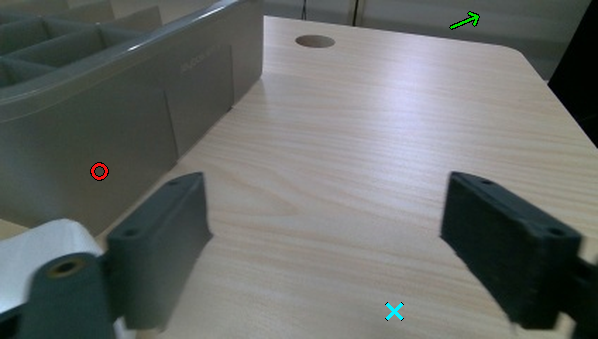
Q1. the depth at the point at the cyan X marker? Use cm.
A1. 13cm.

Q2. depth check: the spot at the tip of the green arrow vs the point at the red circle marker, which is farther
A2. The spot at the tip of the green arrow.

